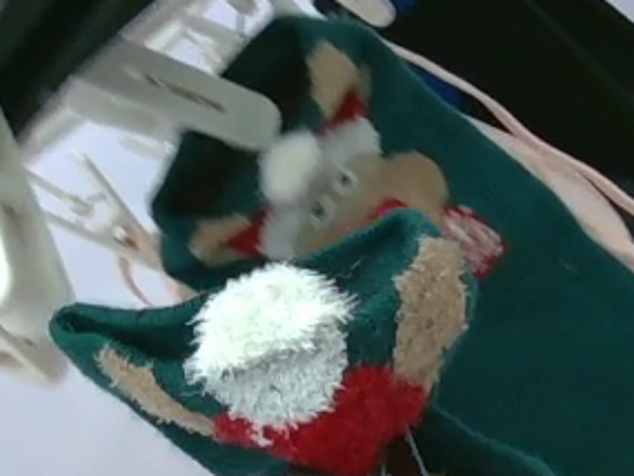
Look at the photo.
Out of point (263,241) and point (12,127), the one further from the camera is point (263,241).
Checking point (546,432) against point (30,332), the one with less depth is point (30,332).
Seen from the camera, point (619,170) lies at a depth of 368mm.
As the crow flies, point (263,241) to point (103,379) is 107mm.
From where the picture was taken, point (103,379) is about 121mm away.
